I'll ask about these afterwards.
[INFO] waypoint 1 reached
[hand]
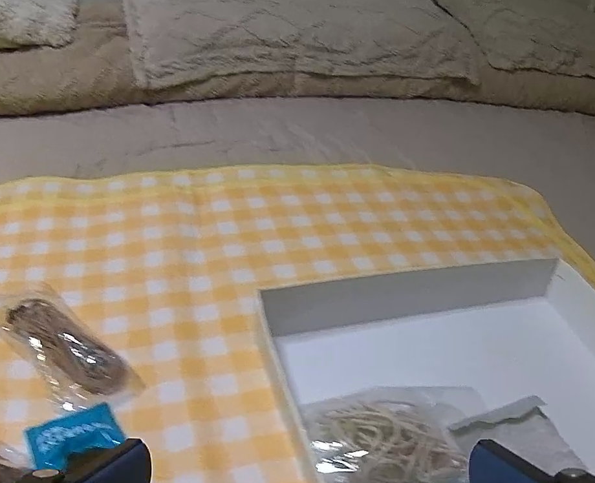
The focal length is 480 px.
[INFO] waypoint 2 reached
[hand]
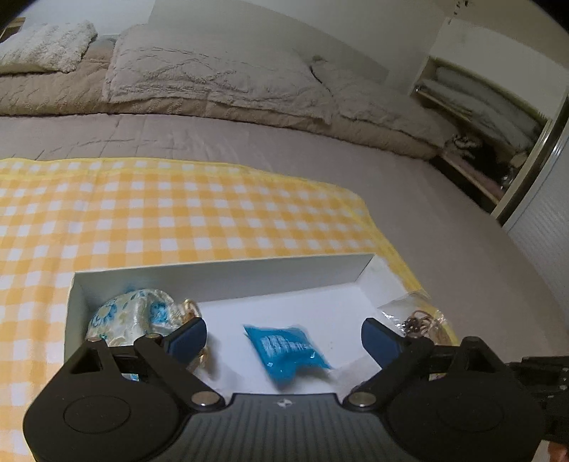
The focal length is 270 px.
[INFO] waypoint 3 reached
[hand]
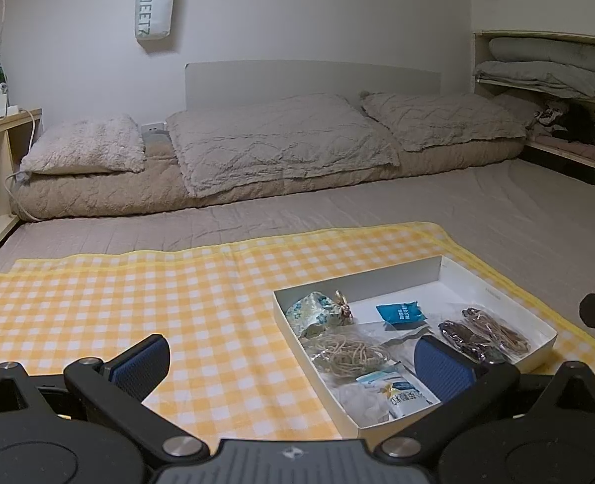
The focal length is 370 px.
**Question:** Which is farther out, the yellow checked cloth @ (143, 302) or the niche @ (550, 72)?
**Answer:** The niche, it's more distant.

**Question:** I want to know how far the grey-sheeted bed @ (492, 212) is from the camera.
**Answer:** It's roughly 37.0 inches from the lens.

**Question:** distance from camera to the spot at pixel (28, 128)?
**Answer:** About 36.6 inches.

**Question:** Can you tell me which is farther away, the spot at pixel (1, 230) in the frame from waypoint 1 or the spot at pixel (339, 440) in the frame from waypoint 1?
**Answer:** The spot at pixel (1, 230) in the frame from waypoint 1 is farther.

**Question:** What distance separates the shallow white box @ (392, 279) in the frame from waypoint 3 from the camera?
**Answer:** Close to 23.5 inches.

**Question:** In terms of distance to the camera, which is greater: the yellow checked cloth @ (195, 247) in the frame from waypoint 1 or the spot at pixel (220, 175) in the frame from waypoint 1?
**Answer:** The spot at pixel (220, 175) in the frame from waypoint 1 is farther.

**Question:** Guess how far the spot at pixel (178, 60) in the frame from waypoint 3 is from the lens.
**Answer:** That's 46.5 inches.

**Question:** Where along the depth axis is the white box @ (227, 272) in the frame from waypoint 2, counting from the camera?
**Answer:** Approximately 8.8 inches.

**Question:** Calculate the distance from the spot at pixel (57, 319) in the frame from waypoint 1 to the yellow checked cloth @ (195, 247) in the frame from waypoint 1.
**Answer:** That's roughly 6.2 inches.

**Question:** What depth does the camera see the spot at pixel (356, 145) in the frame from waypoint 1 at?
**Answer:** Somewhere near 27.7 inches.

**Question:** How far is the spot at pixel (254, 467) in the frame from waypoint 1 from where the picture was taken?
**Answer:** Approximately 10.9 inches.

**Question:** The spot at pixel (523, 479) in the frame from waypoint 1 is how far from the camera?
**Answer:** The camera is 3.8 inches from the spot at pixel (523, 479) in the frame from waypoint 1.

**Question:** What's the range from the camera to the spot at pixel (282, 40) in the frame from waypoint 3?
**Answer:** 50.5 inches.

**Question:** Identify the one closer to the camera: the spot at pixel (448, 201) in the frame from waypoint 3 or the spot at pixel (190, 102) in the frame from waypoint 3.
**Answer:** The spot at pixel (448, 201) in the frame from waypoint 3 is the nearer one.

